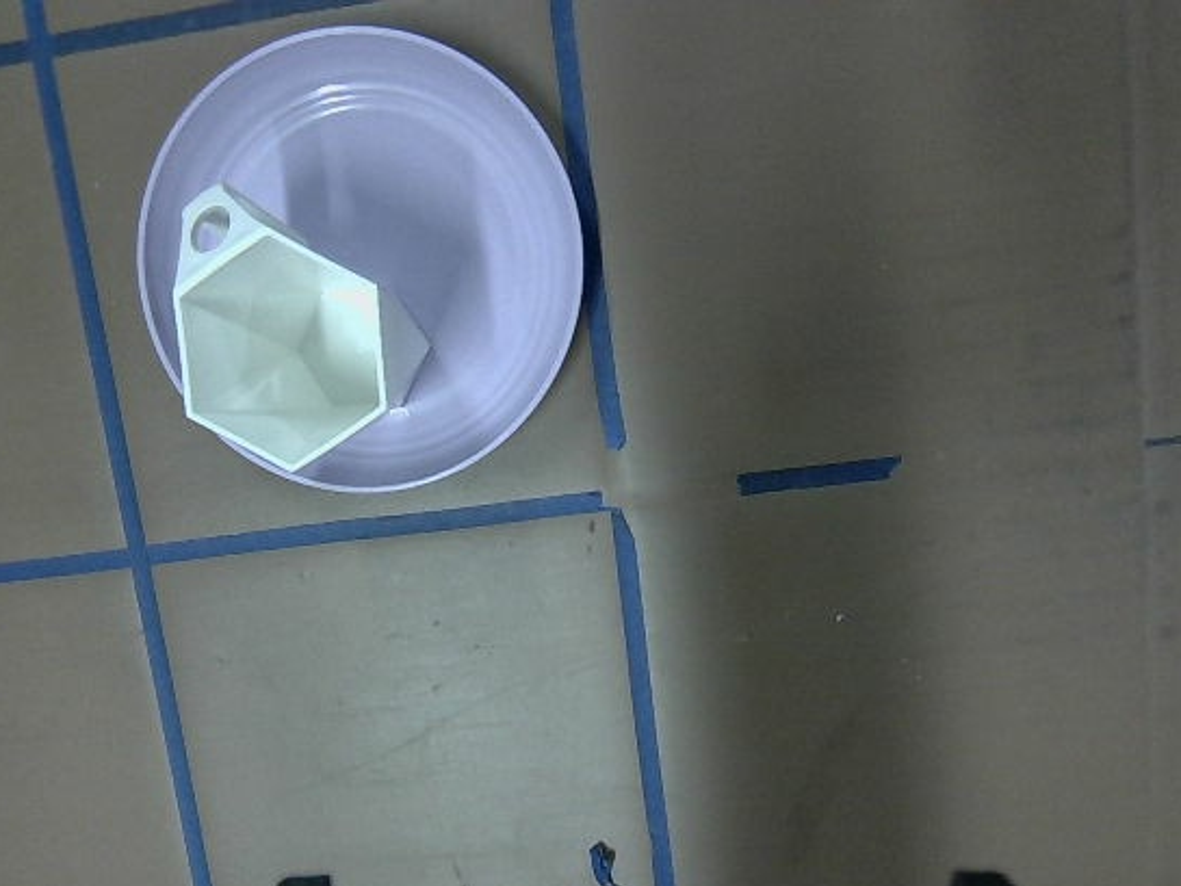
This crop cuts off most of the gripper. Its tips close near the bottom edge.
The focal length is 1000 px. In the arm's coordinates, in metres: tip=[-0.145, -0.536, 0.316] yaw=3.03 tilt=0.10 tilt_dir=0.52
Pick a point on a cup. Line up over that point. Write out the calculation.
Cup: at (284, 360)
Going straight down, the gripper lands at: (650, 533)
Offset right in the image ≈ -0.162 m
Offset up in the image ≈ 0.083 m
Image right, in the arm's axes = (cos(yaw), sin(yaw)) = (cos(3.03), sin(3.03)) = (-0.994, 0.111)
Image up, in the arm's axes = (-sin(yaw), cos(yaw)) = (-0.111, -0.994)
Move = offset right × image right + offset up × image up = -0.162 × (-0.994, 0.111) + 0.083 × (-0.111, -0.994) = (0.152, -0.100) m
Goal = tip + move = (-0.145, -0.536) + (0.152, -0.100) = (0.007, -0.636) m
Distance to move = √(0.152² + (-0.100)²) = 0.182 m
Lined up already (within 0.02 m)? 0.182 ≥ 0.02, so no
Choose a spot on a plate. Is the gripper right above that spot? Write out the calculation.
Plate: at (497, 261)
Going straight down, the gripper lands at: (650, 533)
Offset right in the image ≈ -0.068 m
Offset up in the image ≈ 0.126 m
Image right, in the arm's axes = (cos(yaw), sin(yaw)) = (cos(3.03), sin(3.03)) = (-0.994, 0.111)
Image up, in the arm's axes = (-sin(yaw), cos(yaw)) = (-0.111, -0.994)
Move = offset right × image right + offset up × image up = -0.068 × (-0.994, 0.111) + 0.126 × (-0.111, -0.994) = (0.054, -0.133) m
Goal = tip + move = (-0.145, -0.536) + (0.054, -0.133) = (-0.091, -0.669) m
Distance to move = √(0.054² + (-0.133)²) = 0.144 m
Lined up (within 0.02 m)? 0.144 ≥ 0.02, so no
